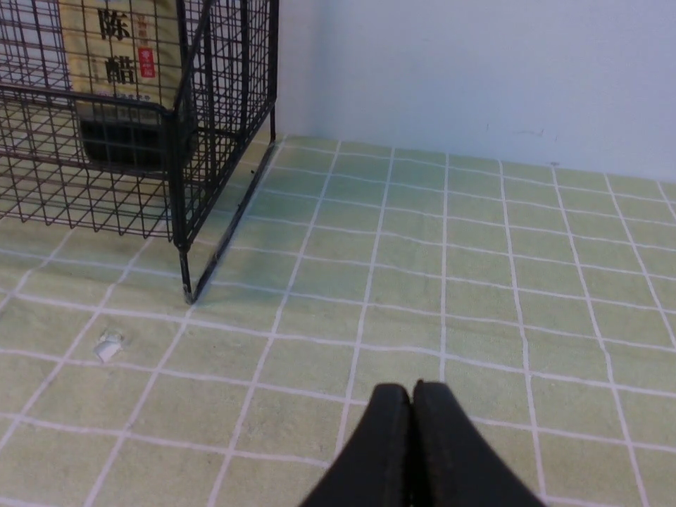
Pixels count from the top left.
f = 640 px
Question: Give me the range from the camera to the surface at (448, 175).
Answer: 55.4 centimeters

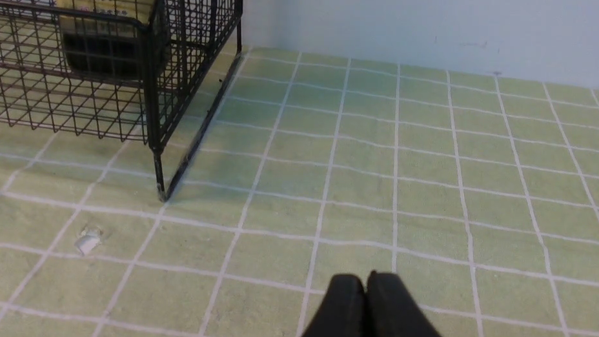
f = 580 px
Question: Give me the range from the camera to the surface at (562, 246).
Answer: 37.7 centimeters

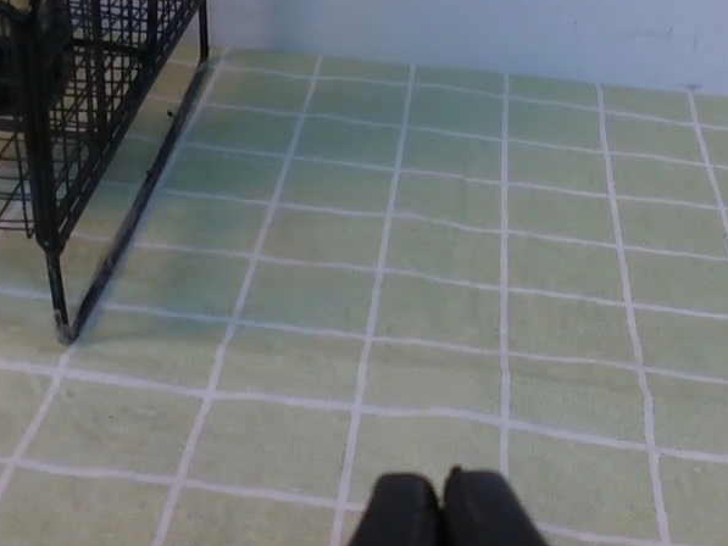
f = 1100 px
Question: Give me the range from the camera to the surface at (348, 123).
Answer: 53.1 centimeters

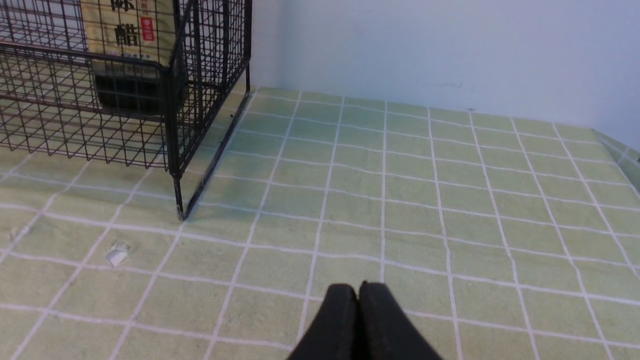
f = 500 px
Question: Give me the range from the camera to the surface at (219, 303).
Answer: 31.9 centimeters

